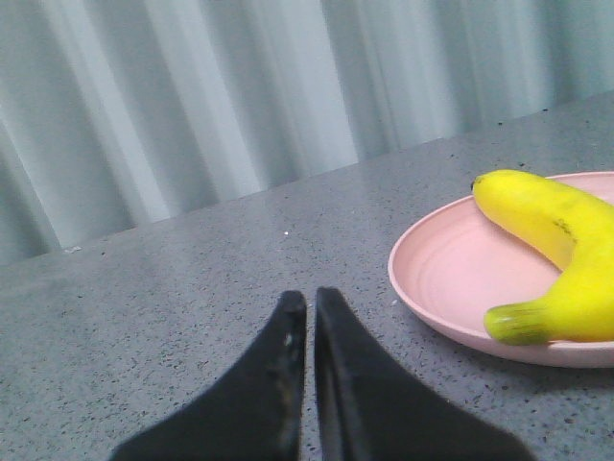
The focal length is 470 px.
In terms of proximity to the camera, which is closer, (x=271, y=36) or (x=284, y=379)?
(x=284, y=379)

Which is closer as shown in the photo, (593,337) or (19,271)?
(593,337)

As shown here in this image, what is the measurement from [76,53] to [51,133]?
121 mm

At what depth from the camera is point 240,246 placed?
0.511m

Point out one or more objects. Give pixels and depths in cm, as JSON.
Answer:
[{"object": "pink plate", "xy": [451, 278], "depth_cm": 32.0}]

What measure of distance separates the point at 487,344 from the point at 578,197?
0.375 feet

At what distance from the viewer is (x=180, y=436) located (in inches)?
2.16

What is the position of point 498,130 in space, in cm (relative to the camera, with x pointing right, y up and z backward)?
(26.6, 11.3, -66.4)

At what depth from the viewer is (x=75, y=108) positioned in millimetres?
674

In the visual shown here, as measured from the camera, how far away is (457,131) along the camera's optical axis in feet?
2.318

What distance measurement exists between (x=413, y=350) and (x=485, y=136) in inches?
18.13

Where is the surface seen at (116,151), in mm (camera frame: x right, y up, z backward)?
(-280, 88, -698)

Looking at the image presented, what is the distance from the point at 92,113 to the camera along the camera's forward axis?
0.679 m

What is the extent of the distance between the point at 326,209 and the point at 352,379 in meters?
0.476

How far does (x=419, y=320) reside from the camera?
0.294 m

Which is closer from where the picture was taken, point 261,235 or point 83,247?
point 261,235

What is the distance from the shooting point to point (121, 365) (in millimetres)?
344

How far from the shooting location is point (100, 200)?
72.1 centimetres
